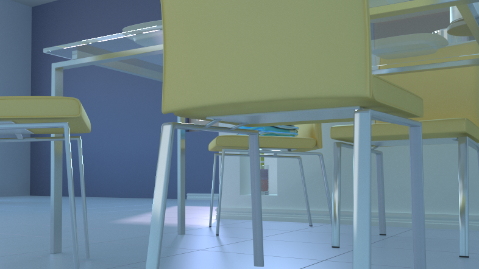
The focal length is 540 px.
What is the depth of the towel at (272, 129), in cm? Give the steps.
Edges: (240, 127), (297, 130)
Actual size ≈ 23.7 cm
Size in the image = √((297 − 240)² + (130 − 127)²) = 57 px
Depth = focal length × actual size ÷ size in the image = 540 × 23.7 ÷ 57 = 224.5 cm
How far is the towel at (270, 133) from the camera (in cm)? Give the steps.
Edges: (242, 129), (297, 133)
Actual size ≈ 22.7 cm
Size in the image = √((297 − 242)² + (133 − 129)²) = 55 px
Depth = focal length × actual size ÷ size in the image = 540 × 22.7 ÷ 55 = 222.9 cm
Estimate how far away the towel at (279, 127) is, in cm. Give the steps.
Edges: (238, 127), (298, 127)
Actual size ≈ 24.6 cm
Size in the image = 298 − 238 = 60 px
Depth = focal length × actual size ÷ size in the image = 540 × 24.6 ÷ 60 = 221.4 cm
